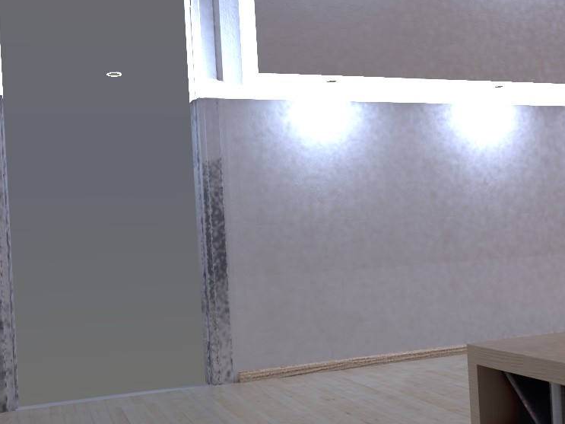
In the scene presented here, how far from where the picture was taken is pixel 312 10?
3.08 metres

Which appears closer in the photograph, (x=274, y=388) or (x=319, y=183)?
(x=274, y=388)

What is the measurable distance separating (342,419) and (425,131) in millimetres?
1723

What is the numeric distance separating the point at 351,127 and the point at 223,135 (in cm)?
66

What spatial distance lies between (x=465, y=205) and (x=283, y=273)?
108cm

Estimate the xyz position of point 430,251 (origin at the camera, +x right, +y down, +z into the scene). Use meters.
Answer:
(0.76, 0.20, 3.47)

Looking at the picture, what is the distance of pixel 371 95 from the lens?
341cm

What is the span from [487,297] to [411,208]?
645mm

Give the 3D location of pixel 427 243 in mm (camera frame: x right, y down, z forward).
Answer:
(747, 165, 3466)

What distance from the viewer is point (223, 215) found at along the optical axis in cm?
309

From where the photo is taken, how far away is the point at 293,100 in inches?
128

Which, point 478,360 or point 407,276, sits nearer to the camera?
point 478,360

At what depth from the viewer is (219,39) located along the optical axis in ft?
10.3

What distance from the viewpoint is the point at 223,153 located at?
3.12m

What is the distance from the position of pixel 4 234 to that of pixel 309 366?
4.87 ft

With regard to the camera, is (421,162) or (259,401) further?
(421,162)

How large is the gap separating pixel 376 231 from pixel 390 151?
413 millimetres

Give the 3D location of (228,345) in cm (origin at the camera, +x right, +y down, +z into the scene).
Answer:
(-25, 61, 306)

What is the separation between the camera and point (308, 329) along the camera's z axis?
10.5 feet

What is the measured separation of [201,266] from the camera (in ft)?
10.2

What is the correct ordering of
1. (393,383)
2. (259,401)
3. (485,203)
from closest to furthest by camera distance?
(259,401) → (393,383) → (485,203)

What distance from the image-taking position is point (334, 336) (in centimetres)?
325

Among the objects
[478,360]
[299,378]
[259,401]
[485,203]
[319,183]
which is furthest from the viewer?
[485,203]
